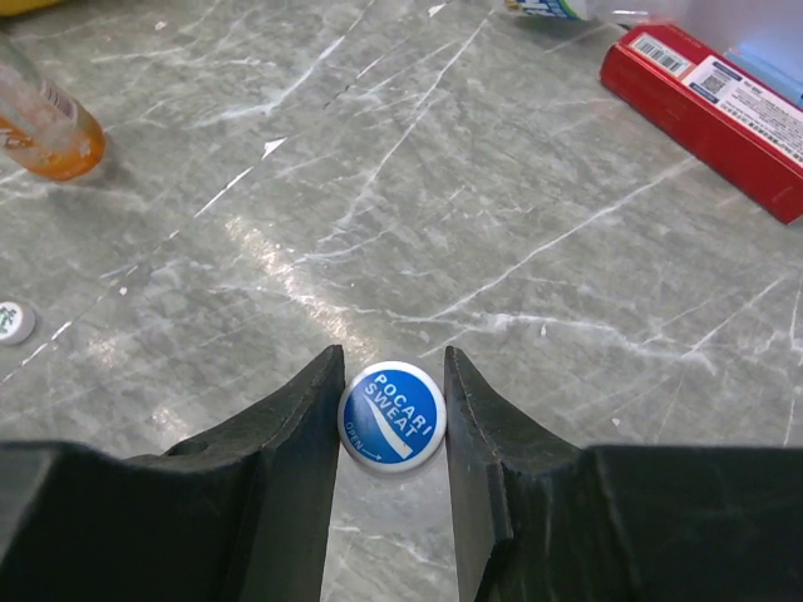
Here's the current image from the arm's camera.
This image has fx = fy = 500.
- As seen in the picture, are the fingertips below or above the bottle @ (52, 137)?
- The fingertips appear below the bottle @ (52, 137) in the picture.
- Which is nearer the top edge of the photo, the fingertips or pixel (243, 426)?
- The fingertips are nearer the top of the photo than pixel (243, 426).
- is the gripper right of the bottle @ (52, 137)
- Yes.
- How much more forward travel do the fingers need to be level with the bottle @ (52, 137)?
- Close to 23.3 cm.
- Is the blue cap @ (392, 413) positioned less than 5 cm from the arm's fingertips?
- Yes.
